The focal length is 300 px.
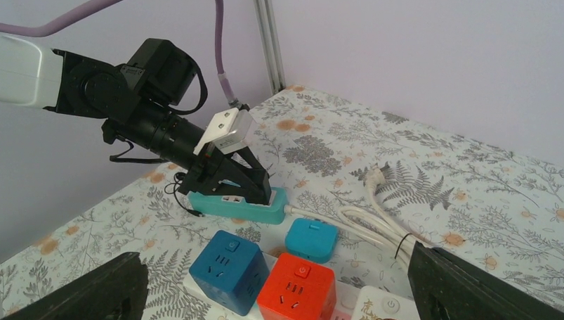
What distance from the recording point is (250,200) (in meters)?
0.43

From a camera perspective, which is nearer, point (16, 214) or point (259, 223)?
point (259, 223)

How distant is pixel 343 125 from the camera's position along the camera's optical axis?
0.62 metres

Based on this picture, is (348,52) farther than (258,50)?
No

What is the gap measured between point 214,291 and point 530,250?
0.38 metres

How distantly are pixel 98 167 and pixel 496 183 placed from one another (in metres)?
0.70

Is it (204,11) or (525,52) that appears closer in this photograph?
(525,52)

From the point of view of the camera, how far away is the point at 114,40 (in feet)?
1.74

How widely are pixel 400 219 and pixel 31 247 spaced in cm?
59.7

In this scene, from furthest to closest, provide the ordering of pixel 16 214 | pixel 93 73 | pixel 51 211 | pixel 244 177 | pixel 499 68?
pixel 51 211 → pixel 16 214 → pixel 499 68 → pixel 244 177 → pixel 93 73

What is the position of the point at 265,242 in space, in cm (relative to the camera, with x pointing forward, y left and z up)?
(43.5, 2.4, -11.9)

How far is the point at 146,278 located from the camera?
0.329 feet

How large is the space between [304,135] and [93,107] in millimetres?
399

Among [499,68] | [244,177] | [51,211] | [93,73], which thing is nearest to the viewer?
[93,73]

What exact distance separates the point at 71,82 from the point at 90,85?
15 mm

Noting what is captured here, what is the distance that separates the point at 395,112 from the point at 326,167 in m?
0.21

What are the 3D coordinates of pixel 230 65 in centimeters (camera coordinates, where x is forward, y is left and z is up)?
(71.6, 12.4, 22.4)

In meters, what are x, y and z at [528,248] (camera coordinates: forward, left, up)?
(0.368, -0.301, -0.108)

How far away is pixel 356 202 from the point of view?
0.47 meters

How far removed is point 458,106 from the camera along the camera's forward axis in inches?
20.36

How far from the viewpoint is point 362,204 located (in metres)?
0.46

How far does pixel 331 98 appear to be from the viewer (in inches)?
28.00

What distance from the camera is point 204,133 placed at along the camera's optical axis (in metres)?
0.35
